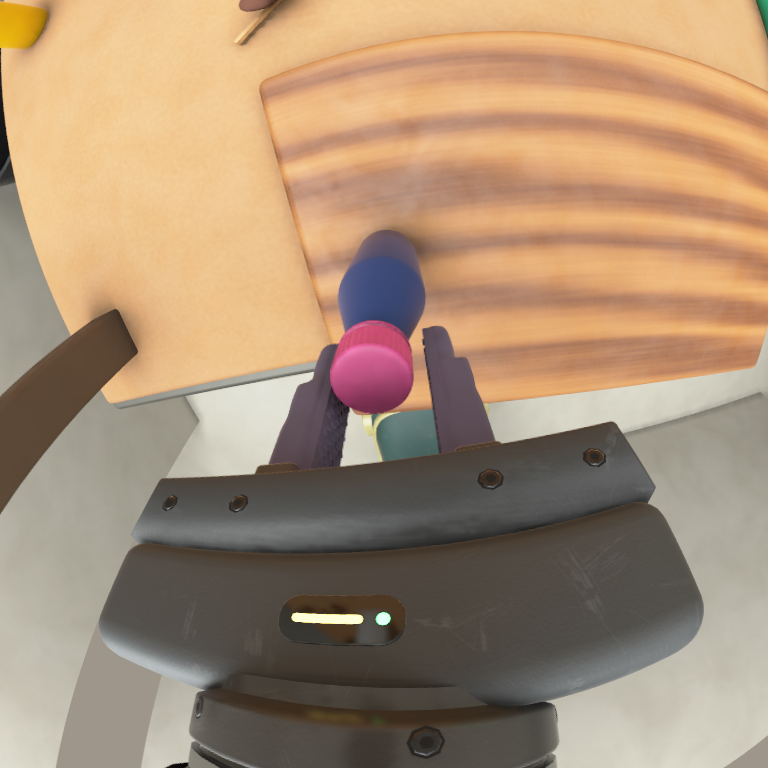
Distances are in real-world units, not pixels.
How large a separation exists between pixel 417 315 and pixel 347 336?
0.155 feet

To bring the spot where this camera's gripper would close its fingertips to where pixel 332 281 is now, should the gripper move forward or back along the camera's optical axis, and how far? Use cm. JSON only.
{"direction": "forward", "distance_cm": 11.2}

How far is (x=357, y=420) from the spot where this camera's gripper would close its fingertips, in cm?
127.4

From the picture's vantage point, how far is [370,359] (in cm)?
10.1

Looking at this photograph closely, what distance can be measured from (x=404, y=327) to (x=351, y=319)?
0.020 meters

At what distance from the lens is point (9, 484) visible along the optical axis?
0.467 ft

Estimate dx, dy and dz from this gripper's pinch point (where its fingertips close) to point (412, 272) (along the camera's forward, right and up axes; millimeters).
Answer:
(3, 12, 39)

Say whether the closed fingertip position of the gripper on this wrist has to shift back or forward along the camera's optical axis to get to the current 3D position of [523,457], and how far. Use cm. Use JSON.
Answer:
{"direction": "back", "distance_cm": 9.2}

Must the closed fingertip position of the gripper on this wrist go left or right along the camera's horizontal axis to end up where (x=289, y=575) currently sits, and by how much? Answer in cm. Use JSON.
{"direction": "left", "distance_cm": 1.6}

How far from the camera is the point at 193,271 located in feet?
0.904

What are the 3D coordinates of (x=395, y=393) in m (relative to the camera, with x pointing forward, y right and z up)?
(0.107, 0.004, -0.003)

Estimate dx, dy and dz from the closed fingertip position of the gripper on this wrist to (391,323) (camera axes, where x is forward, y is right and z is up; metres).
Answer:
(-0.031, 0.001, 0.008)

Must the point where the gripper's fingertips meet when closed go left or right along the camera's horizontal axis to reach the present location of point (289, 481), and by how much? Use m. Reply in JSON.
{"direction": "left", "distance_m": 0.021}

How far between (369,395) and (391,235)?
14.3 centimetres

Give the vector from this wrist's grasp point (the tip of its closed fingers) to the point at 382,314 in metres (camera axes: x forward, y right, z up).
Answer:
(-0.030, -0.002, 0.012)

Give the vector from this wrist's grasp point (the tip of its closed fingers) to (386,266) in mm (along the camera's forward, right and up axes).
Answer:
(-4, 0, 39)

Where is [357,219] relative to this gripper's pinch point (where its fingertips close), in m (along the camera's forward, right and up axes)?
(0.082, -0.021, 0.108)

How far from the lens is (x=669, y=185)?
0.572ft

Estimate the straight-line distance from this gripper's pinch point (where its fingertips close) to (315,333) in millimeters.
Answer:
175

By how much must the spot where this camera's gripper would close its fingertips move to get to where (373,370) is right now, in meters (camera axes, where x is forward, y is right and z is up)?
(-0.049, -0.004, -0.009)
